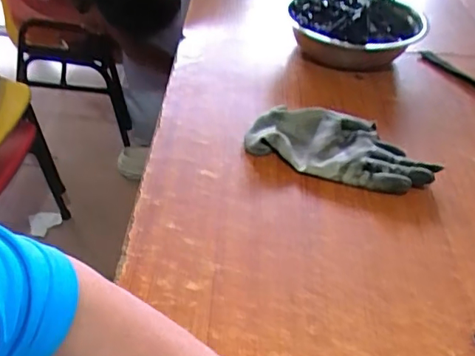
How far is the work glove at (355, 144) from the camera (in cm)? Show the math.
Endpoints: (251, 124), (440, 171)
Real span ≈ 22.5 cm
Span in pixels = √((440 - 251)² + (171 - 124)²) = 195 px
Focal length ≈ 520 px
Depth = focal length × real span / span in pixels = 520 × 22.5 / 195 = 60.0 cm
